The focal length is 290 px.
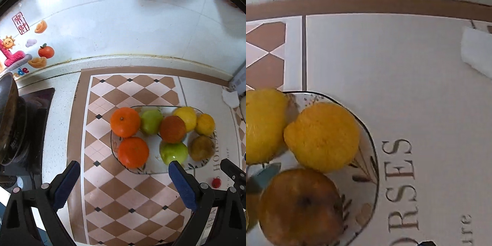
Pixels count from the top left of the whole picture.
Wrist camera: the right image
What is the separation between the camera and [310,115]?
215 millimetres

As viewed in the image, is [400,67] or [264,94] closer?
[264,94]

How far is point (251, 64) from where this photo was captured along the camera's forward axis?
0.309 meters

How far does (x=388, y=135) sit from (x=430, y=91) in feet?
0.241

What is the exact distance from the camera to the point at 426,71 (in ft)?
1.069

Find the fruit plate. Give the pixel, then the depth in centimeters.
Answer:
[365, 193], 23.6 centimeters

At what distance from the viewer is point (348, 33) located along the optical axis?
340 mm

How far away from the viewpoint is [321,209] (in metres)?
0.181

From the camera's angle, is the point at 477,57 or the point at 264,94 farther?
the point at 477,57

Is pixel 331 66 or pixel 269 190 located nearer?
pixel 269 190

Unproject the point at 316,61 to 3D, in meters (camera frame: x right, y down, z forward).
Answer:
(-0.056, -0.069, 0.317)

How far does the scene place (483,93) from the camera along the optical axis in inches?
12.69

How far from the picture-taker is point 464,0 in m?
0.391

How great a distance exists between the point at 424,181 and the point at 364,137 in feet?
0.239

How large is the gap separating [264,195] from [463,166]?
0.192 m

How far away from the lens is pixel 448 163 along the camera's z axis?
0.919 feet

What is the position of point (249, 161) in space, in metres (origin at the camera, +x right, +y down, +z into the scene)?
(-0.096, 0.031, 0.219)

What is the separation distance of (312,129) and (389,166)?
0.094 meters
